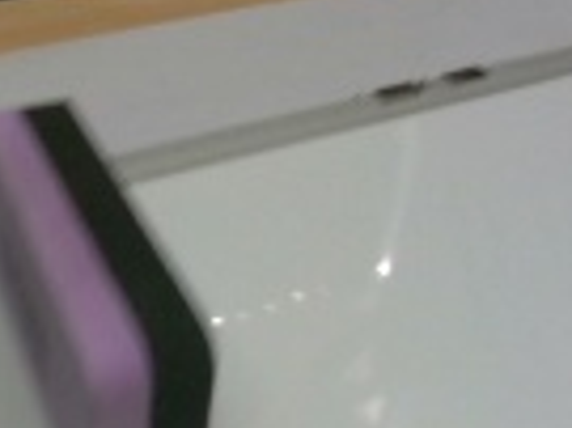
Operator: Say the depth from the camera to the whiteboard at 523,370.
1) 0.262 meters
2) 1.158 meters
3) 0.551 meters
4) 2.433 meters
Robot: 1) 0.262 meters
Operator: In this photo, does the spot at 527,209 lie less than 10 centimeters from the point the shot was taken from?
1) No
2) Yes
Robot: 1) No
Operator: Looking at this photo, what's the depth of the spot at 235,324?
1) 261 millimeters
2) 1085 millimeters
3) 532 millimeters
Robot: 1) 261 millimeters
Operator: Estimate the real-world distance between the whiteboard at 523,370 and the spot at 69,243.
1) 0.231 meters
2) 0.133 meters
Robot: 2) 0.133 meters
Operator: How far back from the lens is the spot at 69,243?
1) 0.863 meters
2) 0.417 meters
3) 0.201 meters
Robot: 3) 0.201 meters
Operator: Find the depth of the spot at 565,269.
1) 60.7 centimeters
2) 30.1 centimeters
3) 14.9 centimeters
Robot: 2) 30.1 centimeters
